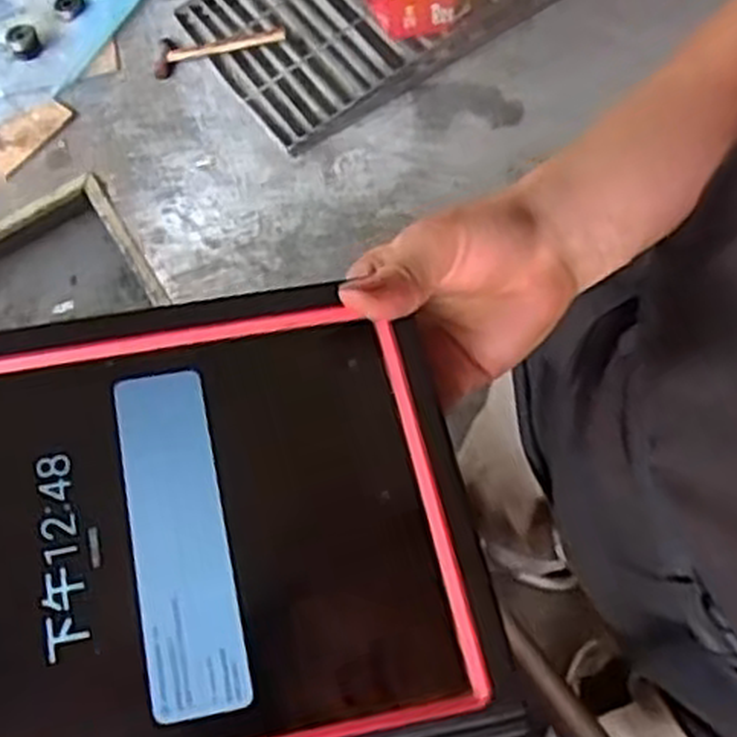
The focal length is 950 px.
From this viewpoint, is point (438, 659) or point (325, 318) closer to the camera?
point (325, 318)

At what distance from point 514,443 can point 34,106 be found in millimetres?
1243

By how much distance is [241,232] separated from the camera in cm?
156.5

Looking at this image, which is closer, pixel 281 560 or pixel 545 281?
pixel 545 281

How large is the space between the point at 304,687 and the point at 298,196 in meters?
1.06

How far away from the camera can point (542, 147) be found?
160.6 cm

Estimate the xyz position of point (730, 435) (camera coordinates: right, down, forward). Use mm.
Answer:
(136, 24, 384)

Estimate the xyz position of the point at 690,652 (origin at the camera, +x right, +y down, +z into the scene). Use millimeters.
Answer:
(156, 138, 505)

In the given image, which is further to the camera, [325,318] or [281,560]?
[281,560]

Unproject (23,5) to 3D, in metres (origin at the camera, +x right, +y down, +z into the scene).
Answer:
(-0.622, -0.655, 1.606)

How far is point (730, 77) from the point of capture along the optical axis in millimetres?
437

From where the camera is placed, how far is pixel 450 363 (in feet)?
1.45

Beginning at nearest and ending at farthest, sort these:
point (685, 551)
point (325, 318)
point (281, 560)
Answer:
point (325, 318) < point (685, 551) < point (281, 560)

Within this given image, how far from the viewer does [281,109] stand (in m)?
1.59

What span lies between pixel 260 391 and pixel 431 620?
7.52 inches

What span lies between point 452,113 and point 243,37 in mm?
387

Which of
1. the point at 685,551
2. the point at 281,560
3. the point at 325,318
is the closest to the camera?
the point at 325,318

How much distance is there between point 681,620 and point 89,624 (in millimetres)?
299

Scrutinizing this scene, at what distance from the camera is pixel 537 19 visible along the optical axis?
5.306 feet

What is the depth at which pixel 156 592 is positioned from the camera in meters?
0.36

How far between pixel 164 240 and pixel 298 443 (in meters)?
1.02

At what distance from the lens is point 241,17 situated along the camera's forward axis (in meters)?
1.63

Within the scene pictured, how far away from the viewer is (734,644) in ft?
1.54
